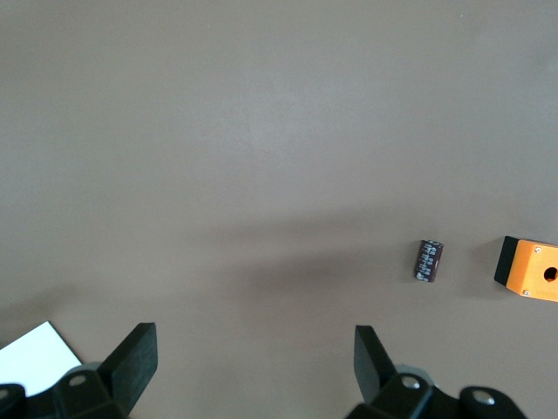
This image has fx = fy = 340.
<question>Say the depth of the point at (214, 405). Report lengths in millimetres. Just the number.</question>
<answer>587</answer>
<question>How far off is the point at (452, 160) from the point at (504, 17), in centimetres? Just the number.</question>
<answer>21.5</answer>
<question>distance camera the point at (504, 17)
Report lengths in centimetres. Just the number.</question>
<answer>48.9</answer>
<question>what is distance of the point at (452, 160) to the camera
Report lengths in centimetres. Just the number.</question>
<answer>52.0</answer>
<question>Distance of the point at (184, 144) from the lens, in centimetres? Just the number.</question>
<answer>52.2</answer>
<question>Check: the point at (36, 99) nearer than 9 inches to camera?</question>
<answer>no</answer>
